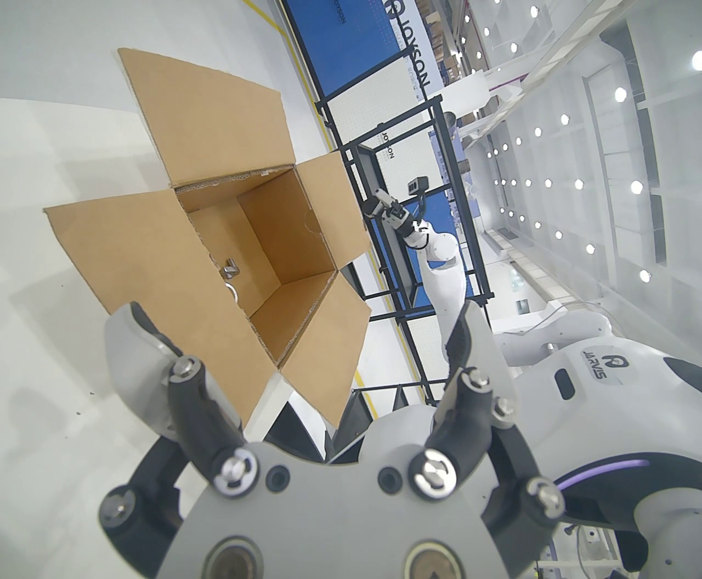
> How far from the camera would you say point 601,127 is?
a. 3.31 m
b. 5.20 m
a.
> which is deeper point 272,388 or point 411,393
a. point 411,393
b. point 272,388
a.
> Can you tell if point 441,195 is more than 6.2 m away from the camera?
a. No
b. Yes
a.
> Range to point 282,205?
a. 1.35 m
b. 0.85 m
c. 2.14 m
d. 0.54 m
d.
